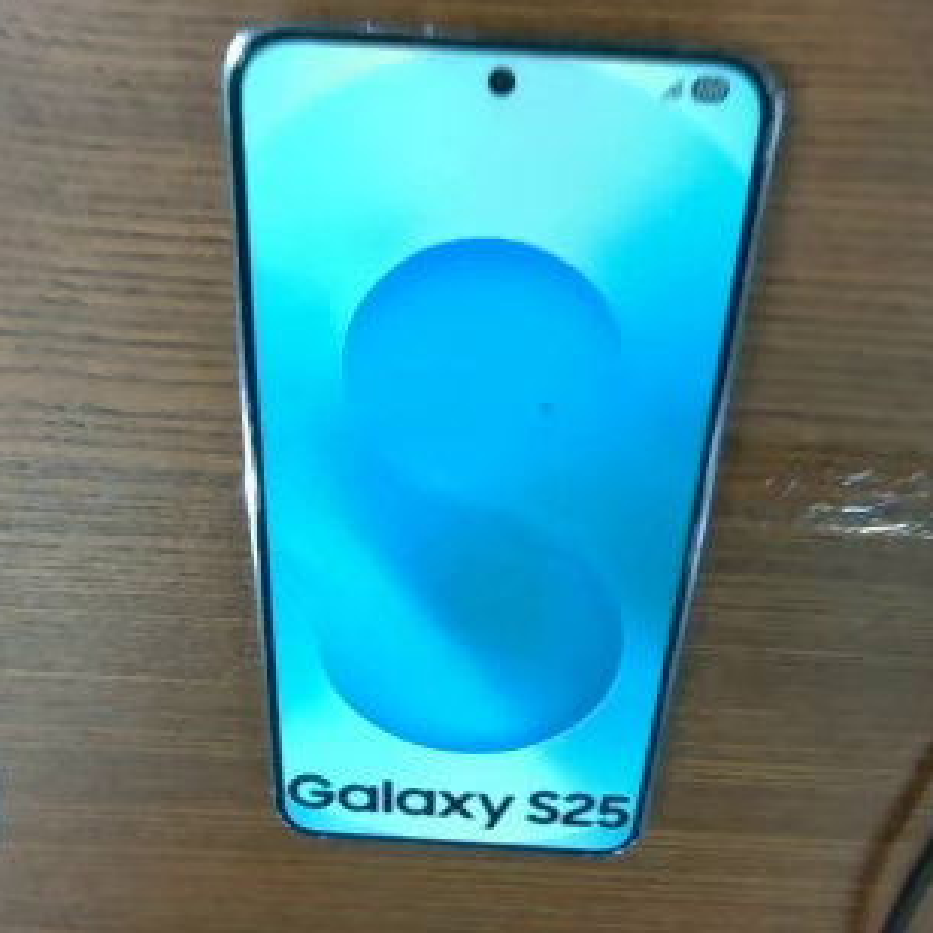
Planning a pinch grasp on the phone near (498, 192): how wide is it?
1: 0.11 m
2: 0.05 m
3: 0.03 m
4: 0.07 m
4
